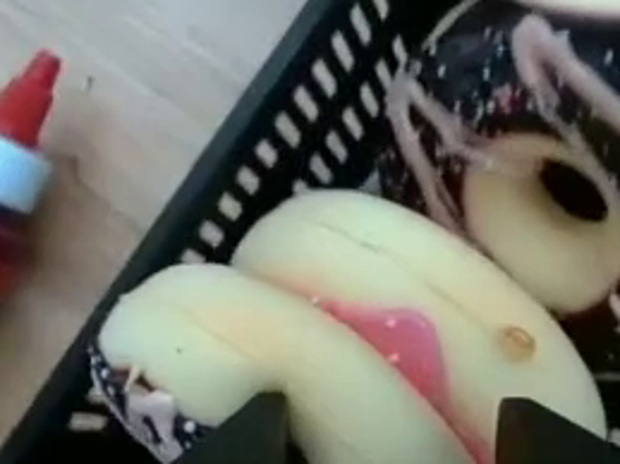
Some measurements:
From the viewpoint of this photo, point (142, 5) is 0.23 metres away.
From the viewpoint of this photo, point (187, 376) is 0.11 metres away.
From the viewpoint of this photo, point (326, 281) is 0.12 metres away.
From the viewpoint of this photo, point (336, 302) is 0.12 metres away.
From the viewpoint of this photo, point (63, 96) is 0.23 metres away.
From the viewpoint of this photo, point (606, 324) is 0.15 metres away.
